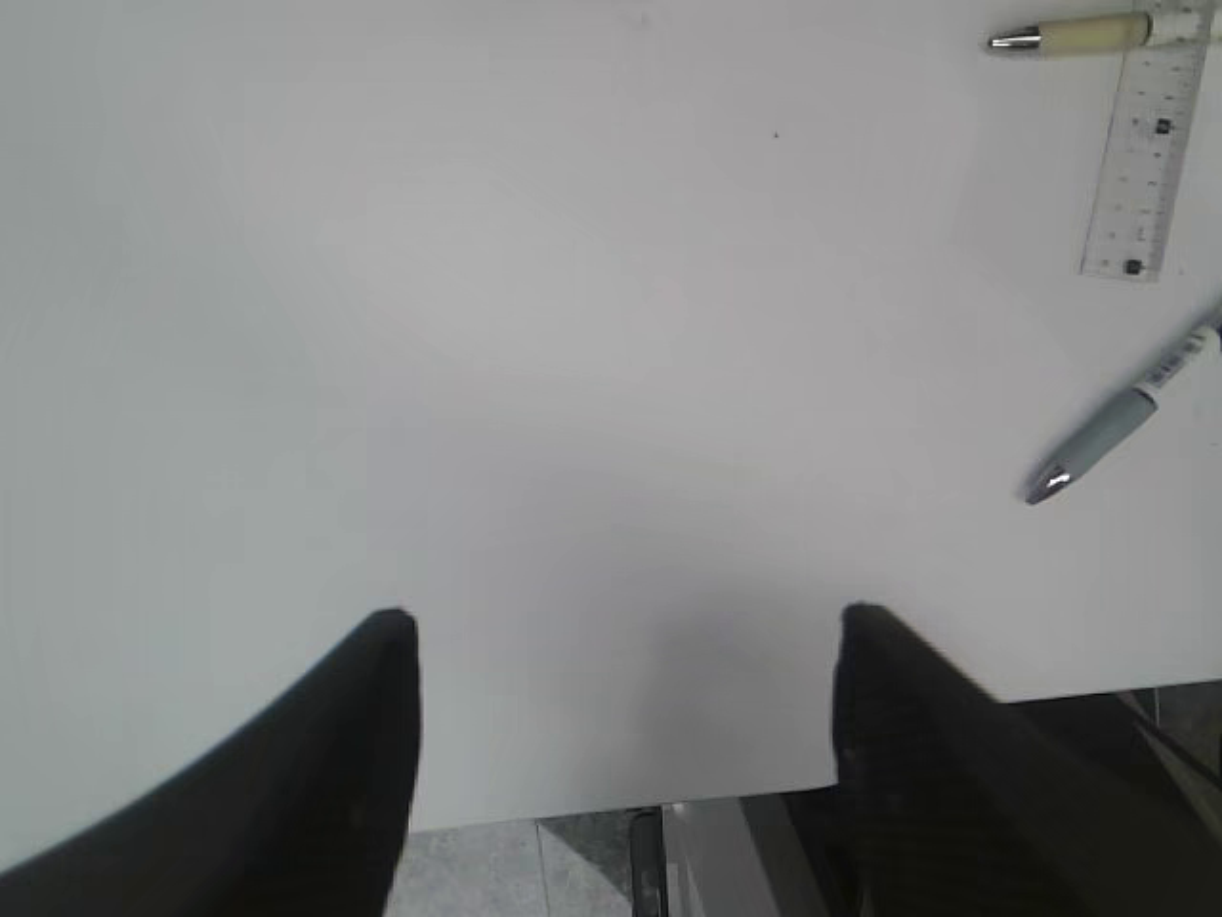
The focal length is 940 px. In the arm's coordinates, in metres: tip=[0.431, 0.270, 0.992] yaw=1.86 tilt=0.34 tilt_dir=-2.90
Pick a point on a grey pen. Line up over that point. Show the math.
Grey pen: at (1135, 405)
Going straight down, the gripper lands at: (612, 494)
Offset right in the picture ≈ 0.185 m
Offset up in the picture ≈ 0.034 m
Picture right, in the arm's axes = (cos(yaw), sin(yaw)) = (cos(1.86), sin(1.86)) = (-0.285, 0.958)
Picture up, in the arm's axes = (-sin(yaw), cos(yaw)) = (-0.958, -0.285)
Move = offset right × picture right + offset up × picture up = 0.185 × (-0.285, 0.958) + 0.034 × (-0.958, -0.285) = (-0.085, 0.168) m
New position = tip + move = (0.431, 0.270) + (-0.085, 0.168) = (0.346, 0.438) m
Length of the move = √((-0.085)² + 0.168²) = 0.188 m
Lined up before moving (within 0.02 m)? 0.188 ≥ 0.02, so no
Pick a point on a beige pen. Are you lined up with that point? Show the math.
Beige pen: at (1127, 29)
Going straight down, the gripper lands at: (612, 494)
Offset right in the picture ≈ 0.181 m
Offset up in the picture ≈ 0.166 m
Picture right, in the arm's axes = (cos(yaw), sin(yaw)) = (cos(1.86), sin(1.86)) = (-0.285, 0.958)
Picture up, in the arm's axes = (-sin(yaw), cos(yaw)) = (-0.958, -0.285)
Move = offset right × picture right + offset up × picture up = 0.181 × (-0.285, 0.958) + 0.166 × (-0.958, -0.285) = (-0.211, 0.126) m
New position = tip + move = (0.431, 0.270) + (-0.211, 0.126) = (0.220, 0.396) m
Length of the move = √((-0.211)² + 0.126²) = 0.246 m
Lined up (within 0.02 m)? 0.246 ≥ 0.02, so no
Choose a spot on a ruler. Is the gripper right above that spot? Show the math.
Ruler: at (1159, 77)
Going straight down, the gripper lands at: (612, 494)
Offset right in the picture ≈ 0.194 m
Offset up in the picture ≈ 0.151 m
Picture right, in the arm's axes = (cos(yaw), sin(yaw)) = (cos(1.86), sin(1.86)) = (-0.285, 0.958)
Picture up, in the arm's axes = (-sin(yaw), cos(yaw)) = (-0.958, -0.285)
Move = offset right × picture right + offset up × picture up = 0.194 × (-0.285, 0.958) + 0.151 × (-0.958, -0.285) = (-0.200, 0.143) m
New position = tip + move = (0.431, 0.270) + (-0.200, 0.143) = (0.231, 0.413) m
Length of the move = √((-0.200)² + 0.143²) = 0.246 m
Lined up (within 0.02 m)? 0.246 ≥ 0.02, so no
